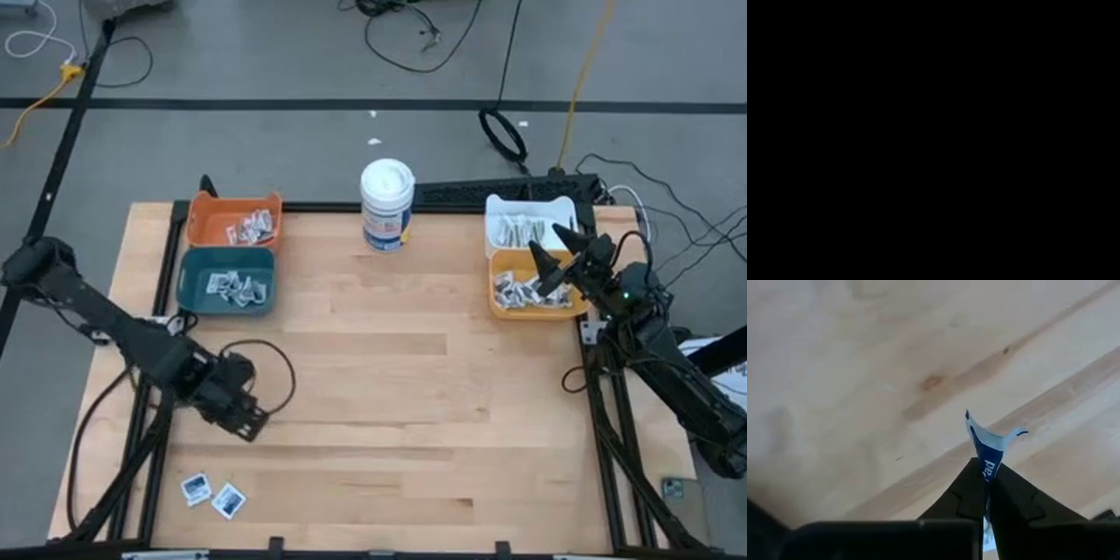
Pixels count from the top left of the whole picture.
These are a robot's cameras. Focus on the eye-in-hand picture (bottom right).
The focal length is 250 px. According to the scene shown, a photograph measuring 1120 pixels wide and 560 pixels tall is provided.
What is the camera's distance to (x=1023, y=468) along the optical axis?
0.21m

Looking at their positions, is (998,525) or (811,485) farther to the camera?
(811,485)

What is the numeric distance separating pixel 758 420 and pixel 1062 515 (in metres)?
0.18

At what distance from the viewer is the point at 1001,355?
0.17m

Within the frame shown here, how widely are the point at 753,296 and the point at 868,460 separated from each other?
0.11 metres

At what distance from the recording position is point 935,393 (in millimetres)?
173

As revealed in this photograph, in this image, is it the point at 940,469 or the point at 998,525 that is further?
the point at 940,469

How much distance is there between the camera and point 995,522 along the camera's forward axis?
0.275 ft

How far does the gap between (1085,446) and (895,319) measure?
7.24 inches

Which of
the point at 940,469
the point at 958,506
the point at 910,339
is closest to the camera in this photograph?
the point at 958,506

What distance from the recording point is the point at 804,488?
0.19m

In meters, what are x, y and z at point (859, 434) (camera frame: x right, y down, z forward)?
(-0.050, 0.010, 0.178)

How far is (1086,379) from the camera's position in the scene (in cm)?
18.2

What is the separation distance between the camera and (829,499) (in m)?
0.20

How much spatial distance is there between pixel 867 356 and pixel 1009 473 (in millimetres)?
115

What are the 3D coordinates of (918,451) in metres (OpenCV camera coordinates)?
(-0.010, 0.023, 0.188)

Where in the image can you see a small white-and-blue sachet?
(986, 438)

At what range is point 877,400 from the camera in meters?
0.17
